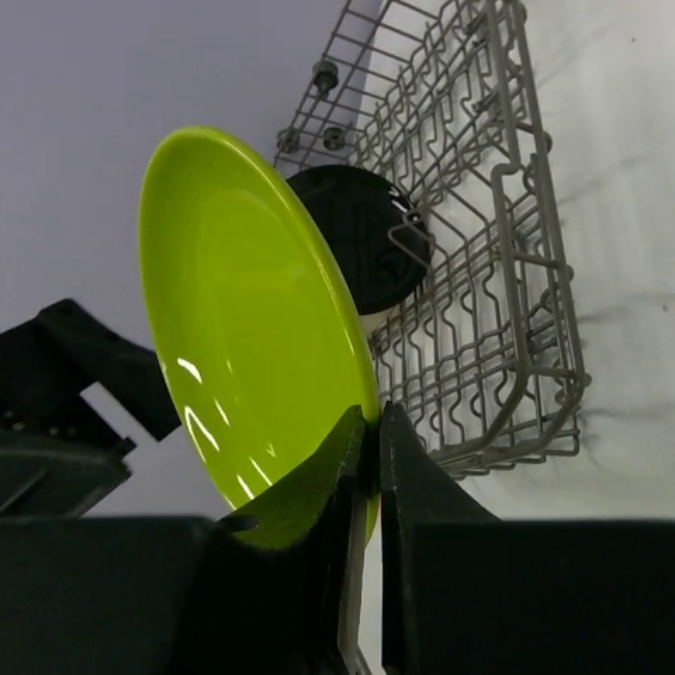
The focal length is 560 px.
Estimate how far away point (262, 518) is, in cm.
7.5
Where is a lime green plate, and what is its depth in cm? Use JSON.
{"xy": [252, 315], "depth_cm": 20.4}
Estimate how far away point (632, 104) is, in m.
0.321
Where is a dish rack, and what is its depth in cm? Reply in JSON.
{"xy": [418, 97], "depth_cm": 57.8}
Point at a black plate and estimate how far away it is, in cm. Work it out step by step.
Location: (353, 203)
Endpoints: (335, 164), (406, 295)
Size in the image = √((406 − 335)² + (295 − 164)²) = 149 px
True size ≈ 13.5 cm
Depth = focal length × true size / size in the image = 560 × 13.5 / 149 = 50.7 cm
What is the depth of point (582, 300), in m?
0.332
